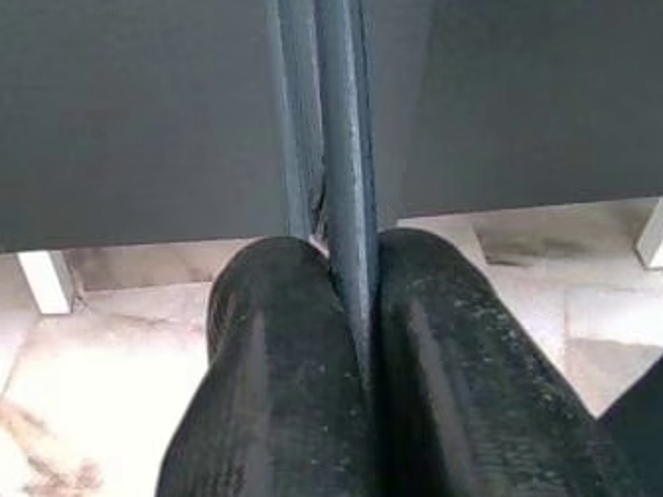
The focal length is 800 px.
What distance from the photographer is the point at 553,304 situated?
1.01 m

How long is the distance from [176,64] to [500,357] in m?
0.56

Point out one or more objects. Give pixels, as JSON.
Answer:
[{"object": "thin grey hanger", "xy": [318, 60]}]

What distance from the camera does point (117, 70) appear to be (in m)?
0.59

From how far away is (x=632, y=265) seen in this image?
1048 millimetres

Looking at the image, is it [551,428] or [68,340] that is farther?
[68,340]

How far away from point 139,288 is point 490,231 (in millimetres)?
463

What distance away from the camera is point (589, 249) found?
1065mm

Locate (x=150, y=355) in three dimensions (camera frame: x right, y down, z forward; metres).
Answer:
(-0.218, 0.130, 0.937)

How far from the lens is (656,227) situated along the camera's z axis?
0.99m

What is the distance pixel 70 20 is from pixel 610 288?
28.87 inches

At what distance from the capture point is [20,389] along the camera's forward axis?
2.950 ft

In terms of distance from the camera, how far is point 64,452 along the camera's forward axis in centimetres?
85.0

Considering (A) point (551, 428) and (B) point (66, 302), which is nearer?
(A) point (551, 428)

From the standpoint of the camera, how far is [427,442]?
6.2 centimetres

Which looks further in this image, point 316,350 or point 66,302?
point 66,302

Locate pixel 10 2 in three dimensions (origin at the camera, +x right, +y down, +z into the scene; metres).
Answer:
(-0.224, -0.172, 0.540)
